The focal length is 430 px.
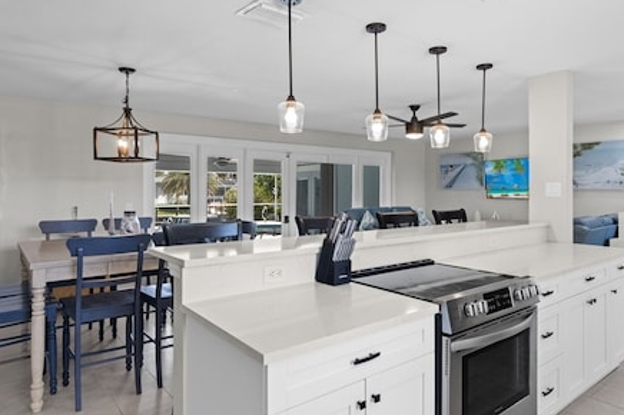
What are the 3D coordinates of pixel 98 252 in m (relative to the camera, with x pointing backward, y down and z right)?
(-2.63, 0.27, -1.29)

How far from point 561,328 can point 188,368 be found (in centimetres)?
206

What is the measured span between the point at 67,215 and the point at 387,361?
454 cm

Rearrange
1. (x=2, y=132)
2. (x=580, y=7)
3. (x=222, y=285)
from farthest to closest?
(x=2, y=132) → (x=580, y=7) → (x=222, y=285)

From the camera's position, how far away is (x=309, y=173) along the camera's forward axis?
280 inches

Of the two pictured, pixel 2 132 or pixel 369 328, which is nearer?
pixel 369 328

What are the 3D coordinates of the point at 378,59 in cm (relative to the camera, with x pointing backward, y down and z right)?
(-335, -117, 53)

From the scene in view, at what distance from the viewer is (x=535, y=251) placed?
3214 millimetres

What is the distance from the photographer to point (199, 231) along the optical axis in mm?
2892

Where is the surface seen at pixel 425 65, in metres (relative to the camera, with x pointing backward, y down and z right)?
(-3.46, -1.17, 0.93)

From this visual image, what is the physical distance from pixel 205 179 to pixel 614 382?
16.0 ft

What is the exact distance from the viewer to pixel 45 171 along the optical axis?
474 cm

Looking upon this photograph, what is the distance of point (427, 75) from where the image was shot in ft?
12.4

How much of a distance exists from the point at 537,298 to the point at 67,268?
8.89 ft

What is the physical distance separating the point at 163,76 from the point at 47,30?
46.0 inches

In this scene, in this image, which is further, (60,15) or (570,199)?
(570,199)

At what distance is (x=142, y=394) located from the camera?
9.34ft

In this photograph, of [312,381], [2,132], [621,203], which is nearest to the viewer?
[312,381]

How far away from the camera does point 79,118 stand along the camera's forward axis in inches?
194

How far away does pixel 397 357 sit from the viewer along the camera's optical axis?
157 centimetres

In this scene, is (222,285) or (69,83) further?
(69,83)

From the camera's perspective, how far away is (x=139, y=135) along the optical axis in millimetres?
3710

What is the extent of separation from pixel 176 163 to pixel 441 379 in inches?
190
